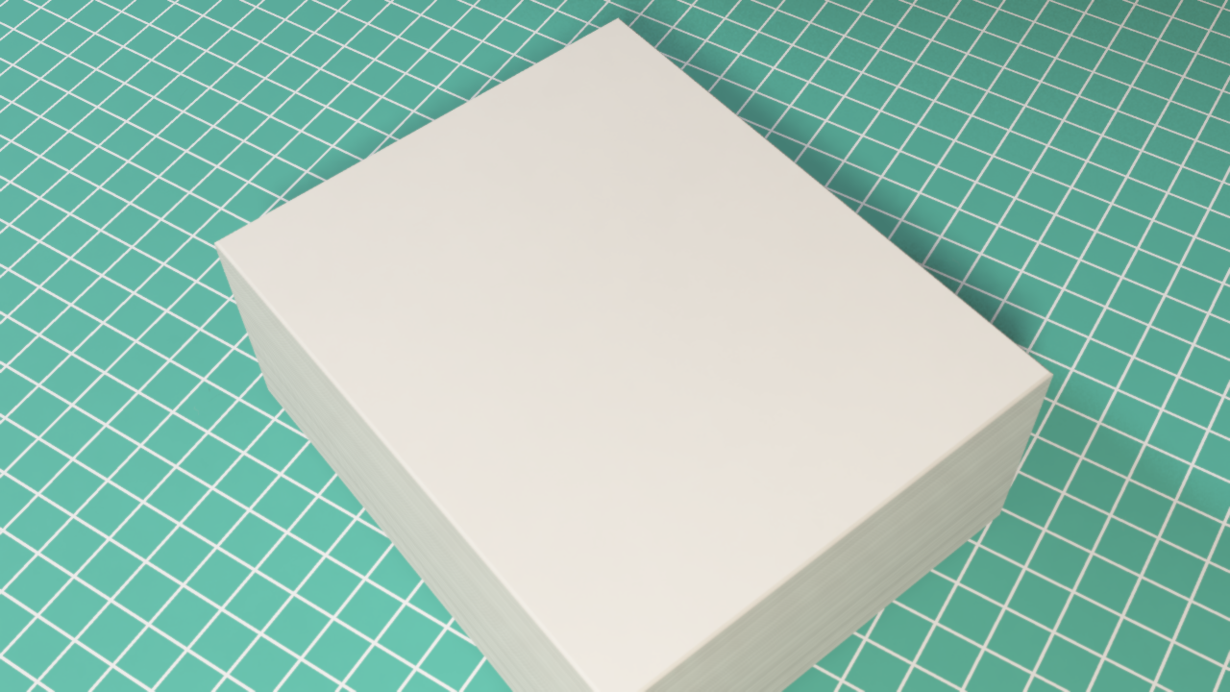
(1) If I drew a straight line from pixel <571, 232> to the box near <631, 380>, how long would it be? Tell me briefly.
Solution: About 4.8 cm apart.
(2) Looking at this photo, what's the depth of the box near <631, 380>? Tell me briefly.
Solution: Estimated at 34.4 cm.
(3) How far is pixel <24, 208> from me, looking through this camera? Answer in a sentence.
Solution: It's 47.1 cm away.
